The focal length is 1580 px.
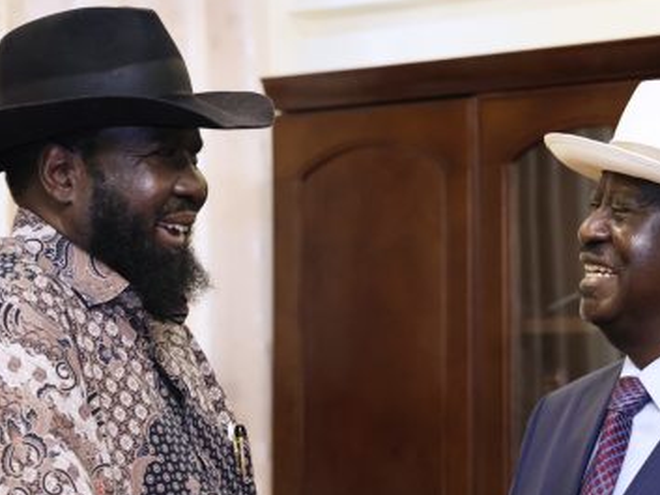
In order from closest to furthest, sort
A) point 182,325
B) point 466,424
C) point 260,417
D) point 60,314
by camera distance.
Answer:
point 60,314 → point 182,325 → point 466,424 → point 260,417

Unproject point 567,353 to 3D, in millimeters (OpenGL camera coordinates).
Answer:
(486, -218, -3215)

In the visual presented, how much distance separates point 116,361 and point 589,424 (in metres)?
0.67

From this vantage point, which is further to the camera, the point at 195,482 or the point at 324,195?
the point at 324,195

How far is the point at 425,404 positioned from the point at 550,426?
95 centimetres

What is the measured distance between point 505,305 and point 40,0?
4.16ft

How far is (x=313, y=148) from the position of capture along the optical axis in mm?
3496

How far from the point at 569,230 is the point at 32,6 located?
132cm

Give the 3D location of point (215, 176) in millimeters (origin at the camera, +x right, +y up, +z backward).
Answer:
(-278, 173, -3868)

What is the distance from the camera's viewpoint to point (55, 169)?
224 centimetres

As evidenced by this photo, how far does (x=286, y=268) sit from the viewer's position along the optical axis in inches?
140

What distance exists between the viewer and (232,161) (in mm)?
3870

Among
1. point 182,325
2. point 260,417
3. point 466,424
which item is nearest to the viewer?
point 182,325

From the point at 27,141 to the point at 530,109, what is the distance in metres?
1.30

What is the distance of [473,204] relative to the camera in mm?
3288

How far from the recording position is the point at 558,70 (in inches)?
126

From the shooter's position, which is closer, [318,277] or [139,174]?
[139,174]

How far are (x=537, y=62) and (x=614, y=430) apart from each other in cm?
121

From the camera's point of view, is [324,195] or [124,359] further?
[324,195]

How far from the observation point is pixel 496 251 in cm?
326

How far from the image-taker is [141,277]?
7.32 feet

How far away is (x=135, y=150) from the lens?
7.38 feet

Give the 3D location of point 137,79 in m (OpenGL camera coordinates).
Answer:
(-0.27, 0.24, -2.26)
